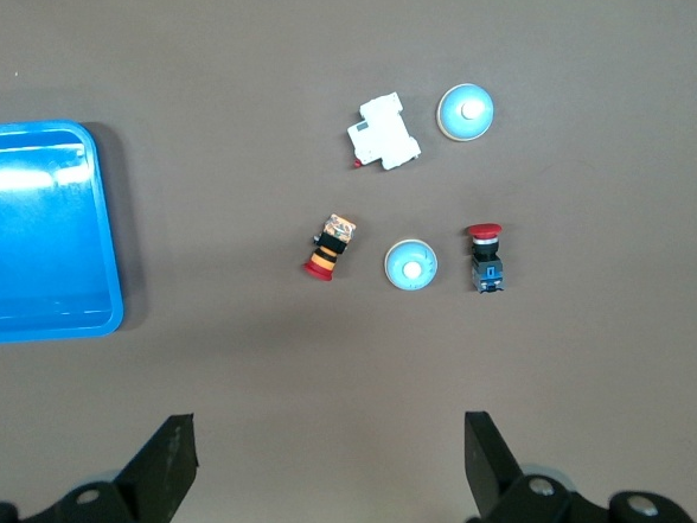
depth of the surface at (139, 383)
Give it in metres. Around 0.625 m.
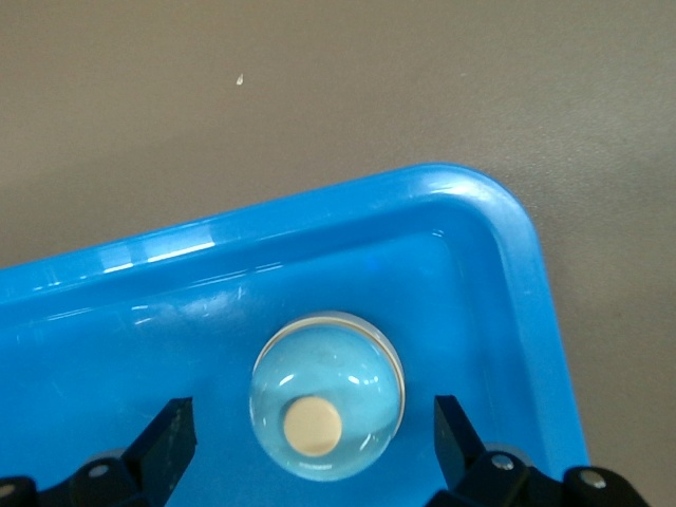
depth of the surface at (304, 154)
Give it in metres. Around 0.182 m.
